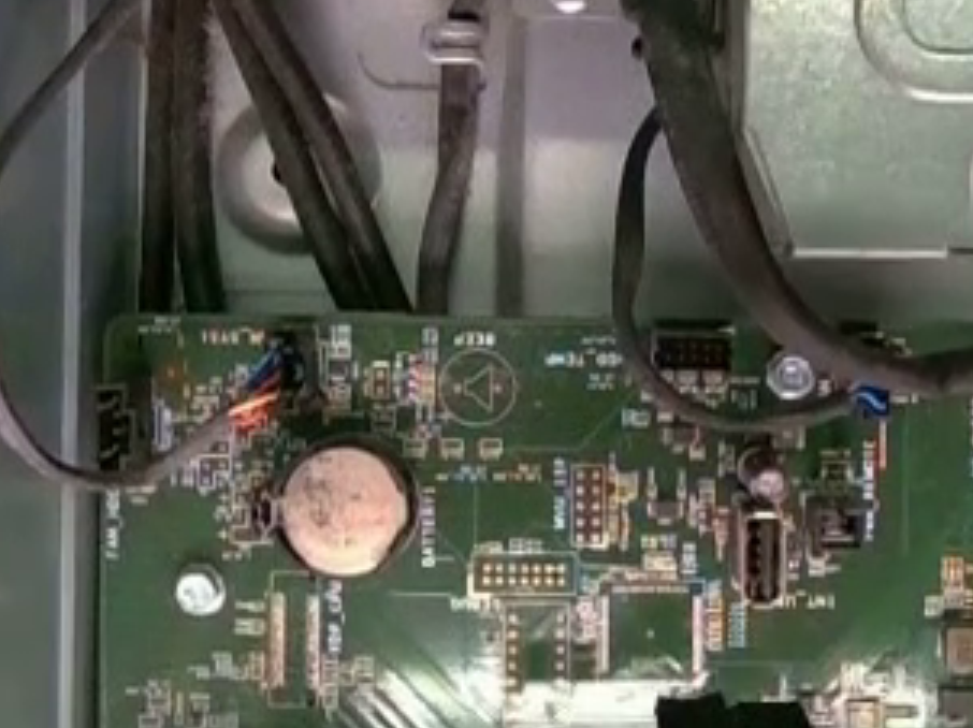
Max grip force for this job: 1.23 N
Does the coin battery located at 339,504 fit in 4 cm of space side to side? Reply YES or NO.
YES

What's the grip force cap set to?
1.23 N

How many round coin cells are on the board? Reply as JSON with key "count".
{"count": 1}

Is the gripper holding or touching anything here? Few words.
No gripper contact clearly visible

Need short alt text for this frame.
Green circuit board and dark cables in a metal chassis

